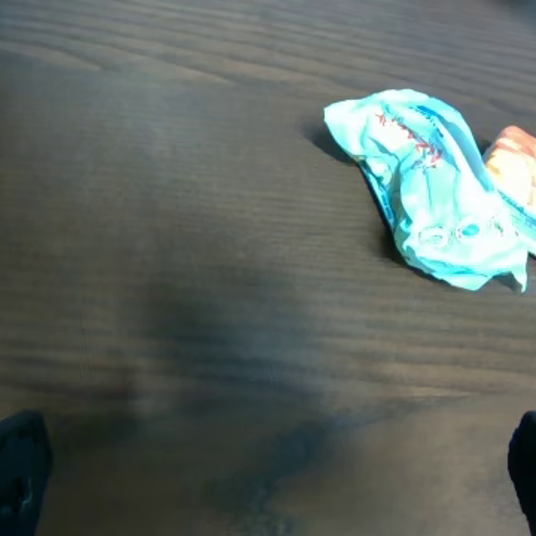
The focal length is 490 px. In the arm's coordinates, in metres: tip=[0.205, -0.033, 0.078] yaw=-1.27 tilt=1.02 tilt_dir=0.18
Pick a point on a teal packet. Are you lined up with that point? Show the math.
Teal packet: pixel (401, 133)
Where the gripper would land if lowered vertically: (224, 493)
Error right in the picture ~ 0.069 m
Error up in the picture ~ 0.151 m
Picture right, in the arm's axes = (cos(yaw), sin(yaw)) = (cos(-1.27), sin(-1.27)) = (0.296, -0.955)
Picture up, in the arm's axes = (-sin(yaw), cos(yaw)) = (0.955, 0.296)
Move = error right * picture right + error up * picture up = 0.069 * (0.296, -0.955) + 0.151 * (0.955, 0.296) = (0.165, -0.021) m
Target = tip + move = (0.205, -0.033) + (0.165, -0.021) = (0.370, -0.054) m
Distance to move = sqrt(0.165**2 + (-0.021)**2) = 0.166 m
Lined up (within 0.02 m)? 0.166 >= 0.02, so no
